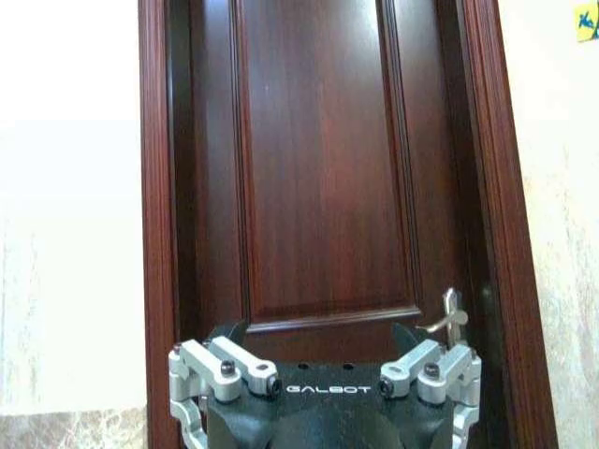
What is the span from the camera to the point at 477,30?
0.68 m

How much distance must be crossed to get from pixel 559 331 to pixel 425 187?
0.35m

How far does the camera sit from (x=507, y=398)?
24.10 inches

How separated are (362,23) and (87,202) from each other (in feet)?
2.61

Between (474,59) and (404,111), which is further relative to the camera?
(404,111)

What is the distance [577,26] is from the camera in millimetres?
659

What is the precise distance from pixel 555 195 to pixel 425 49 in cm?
38.9

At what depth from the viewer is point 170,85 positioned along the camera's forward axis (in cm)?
77.9

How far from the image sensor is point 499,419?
2.109ft

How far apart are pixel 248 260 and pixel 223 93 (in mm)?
355

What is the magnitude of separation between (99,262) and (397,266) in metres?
0.74

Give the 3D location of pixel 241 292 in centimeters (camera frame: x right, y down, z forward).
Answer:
(-16.1, 12.2, 79.5)

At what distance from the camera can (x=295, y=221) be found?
794mm

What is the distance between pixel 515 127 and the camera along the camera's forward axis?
25.40 inches

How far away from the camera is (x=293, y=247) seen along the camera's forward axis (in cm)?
79.0

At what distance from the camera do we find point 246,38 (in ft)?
2.74

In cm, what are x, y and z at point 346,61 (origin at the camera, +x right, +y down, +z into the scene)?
(11.4, -33.4, 80.1)

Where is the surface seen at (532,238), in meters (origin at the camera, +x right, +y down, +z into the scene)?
(0.476, 0.013, 0.630)

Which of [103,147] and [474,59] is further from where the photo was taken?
[103,147]

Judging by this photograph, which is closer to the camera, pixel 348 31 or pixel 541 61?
pixel 541 61

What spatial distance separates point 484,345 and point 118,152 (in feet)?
3.13
